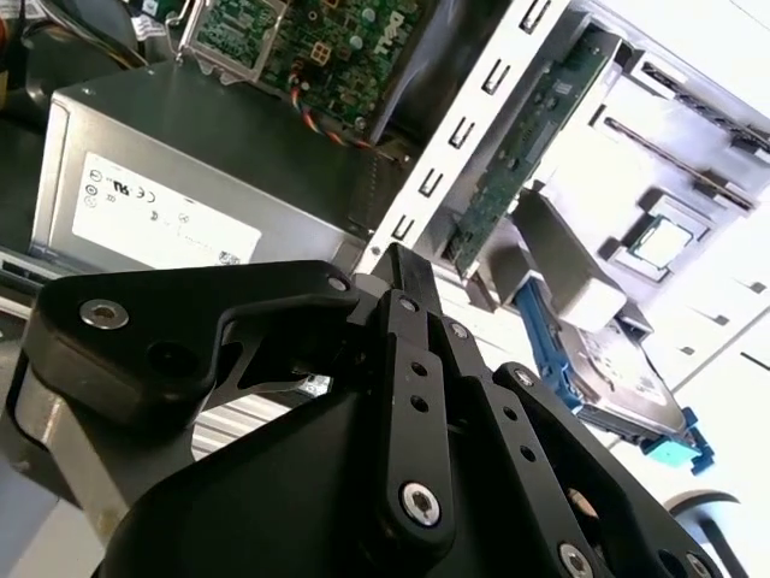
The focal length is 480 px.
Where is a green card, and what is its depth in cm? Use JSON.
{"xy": [529, 145], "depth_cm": 28.6}
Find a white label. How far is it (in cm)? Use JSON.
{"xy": [163, 218], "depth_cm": 21.3}
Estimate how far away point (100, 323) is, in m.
0.069
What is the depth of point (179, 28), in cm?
29.7
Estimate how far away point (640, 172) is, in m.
0.349
